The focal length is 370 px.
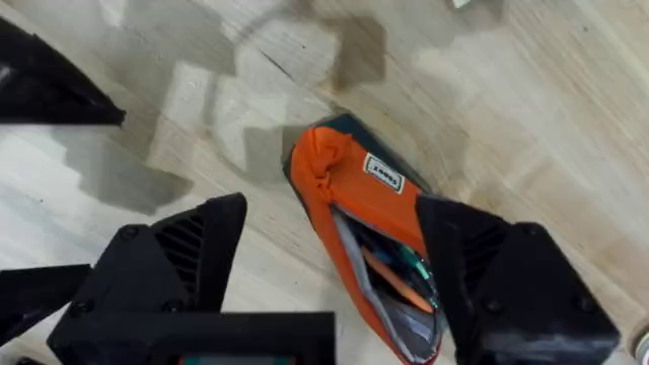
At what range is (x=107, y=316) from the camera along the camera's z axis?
103 mm

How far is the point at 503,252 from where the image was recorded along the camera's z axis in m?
0.126

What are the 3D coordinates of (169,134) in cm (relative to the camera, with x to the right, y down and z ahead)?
(-13.4, -3.6, 31.2)

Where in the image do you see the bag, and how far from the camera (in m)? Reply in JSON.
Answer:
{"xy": [349, 193], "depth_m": 0.248}

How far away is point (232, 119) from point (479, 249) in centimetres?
23.3

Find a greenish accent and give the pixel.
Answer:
(416, 263)

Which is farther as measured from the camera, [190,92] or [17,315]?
[190,92]

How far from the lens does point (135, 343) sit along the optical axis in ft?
0.316

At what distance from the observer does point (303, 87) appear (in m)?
0.303

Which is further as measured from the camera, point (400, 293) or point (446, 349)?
point (446, 349)

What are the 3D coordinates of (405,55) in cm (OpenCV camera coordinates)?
(6.1, -9.8, 29.7)

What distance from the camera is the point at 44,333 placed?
0.383 metres

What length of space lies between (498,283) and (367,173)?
6.31 inches

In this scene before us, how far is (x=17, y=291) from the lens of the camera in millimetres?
178

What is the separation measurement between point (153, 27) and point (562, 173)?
1.215 ft

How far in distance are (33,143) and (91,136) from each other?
1.93 inches

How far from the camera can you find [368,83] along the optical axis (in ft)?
0.996

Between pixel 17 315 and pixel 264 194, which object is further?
pixel 264 194

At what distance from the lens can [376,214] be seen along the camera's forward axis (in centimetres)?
24.5
